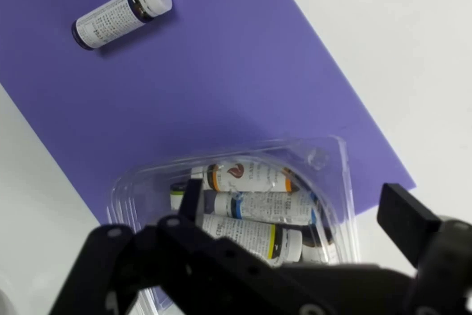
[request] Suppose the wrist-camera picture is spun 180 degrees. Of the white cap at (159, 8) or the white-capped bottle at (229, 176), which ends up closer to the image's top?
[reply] The white-capped bottle
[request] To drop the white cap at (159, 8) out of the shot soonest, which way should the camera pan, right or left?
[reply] Right
